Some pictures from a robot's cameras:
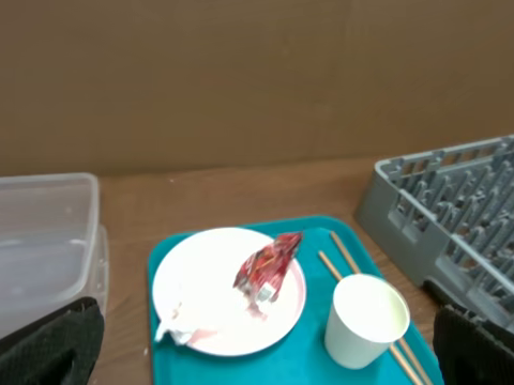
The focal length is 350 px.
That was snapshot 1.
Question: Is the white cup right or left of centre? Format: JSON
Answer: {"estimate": "right"}

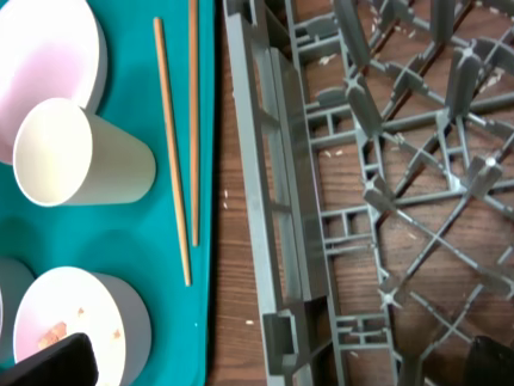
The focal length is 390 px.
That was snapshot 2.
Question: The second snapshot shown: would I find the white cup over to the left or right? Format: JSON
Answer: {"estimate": "left"}

